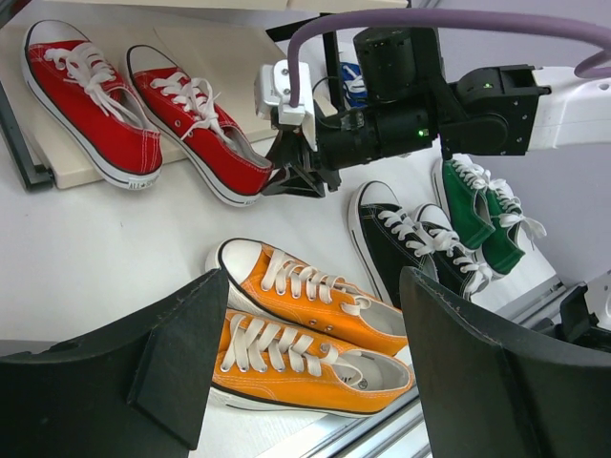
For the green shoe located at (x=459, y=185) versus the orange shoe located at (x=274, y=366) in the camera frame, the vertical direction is up.
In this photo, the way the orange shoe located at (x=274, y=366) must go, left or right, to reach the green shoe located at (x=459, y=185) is right.
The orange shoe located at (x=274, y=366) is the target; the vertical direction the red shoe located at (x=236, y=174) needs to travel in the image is down.
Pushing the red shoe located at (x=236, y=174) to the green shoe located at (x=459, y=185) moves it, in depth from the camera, farther
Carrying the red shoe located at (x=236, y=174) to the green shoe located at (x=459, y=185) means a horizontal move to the right in the frame.
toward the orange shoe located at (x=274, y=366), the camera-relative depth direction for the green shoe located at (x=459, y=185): closer
